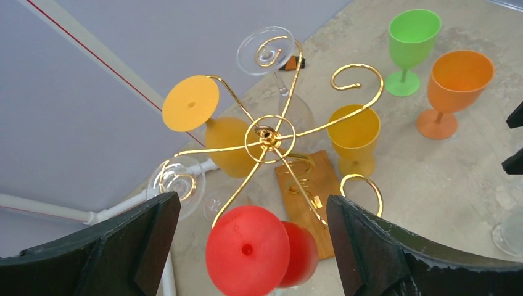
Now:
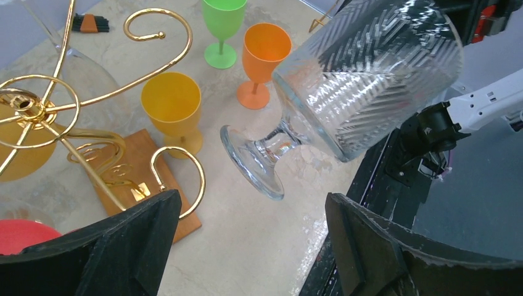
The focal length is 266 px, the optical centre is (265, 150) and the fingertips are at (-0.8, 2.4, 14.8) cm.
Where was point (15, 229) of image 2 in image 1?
[260, 216]
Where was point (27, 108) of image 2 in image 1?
[268, 137]
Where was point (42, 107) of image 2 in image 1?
[274, 136]
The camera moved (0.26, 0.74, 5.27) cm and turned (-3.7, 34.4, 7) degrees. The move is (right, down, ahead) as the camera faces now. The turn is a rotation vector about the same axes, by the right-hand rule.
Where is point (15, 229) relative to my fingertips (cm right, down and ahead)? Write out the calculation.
In image 1: (260, 216)
Lens distortion: small
Corrected for the turn = (260, 216) rotated by (3.7, -34.4, -7) degrees = (87, 221)
Disparity in x = 87 − 15 = 72 px
Pixels from centre = 87 − 265 = -178 px
Depth = (focal length × move right − pixels from centre × move ahead) ÷ disparity = (266 × 0.26 − (-178) × 5.27) ÷ 72 = (69.16 − (-938.06)) ÷ 72 = 1007.22 ÷ 72 = 14.0 cm
Right of the camera = (x − centre x) × depth ÷ focal length = (15 − 265) × 14.0 ÷ 266 = -13.2 cm
Down from the camera = (y − centre y) × depth ÷ focal length = (229 − 150) × 14.0 ÷ 266 = 4.2 cm
Offset = (right, down, depth) − fingertips = (-13.2, 4.2, 14.0) − (-0.8, 2.4, 14.8) = (-12.4, 1.8, -0.8) cm
Between the fingers? no
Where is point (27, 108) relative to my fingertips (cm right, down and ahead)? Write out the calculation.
In image 1: (268, 137)
Lens distortion: small
Corrected for the turn = (268, 137) rotated by (3.7, -34.4, -7) degrees = (84, 126)
Disparity in x = 84 − 27 = 57 px
Pixels from centre = 84 − 265 = -181 px
Depth = (focal length × move right − pixels from centre × move ahead) ÷ disparity = (266 × 0.26 − (-181) × 5.27) ÷ 57 = (69.16 − (-953.87)) ÷ 57 = 1023.03 ÷ 57 = 17.9 cm
Right of the camera ≈ -16.3 cm
Down from the camera ≈ -2.9 cm
Offset = (right, down, depth) − fingertips = (-16.3, -2.9, 17.9) − (-0.8, 2.4, 14.8) = (-15.5, -5.3, 3.1) cm
Between the fingers? no
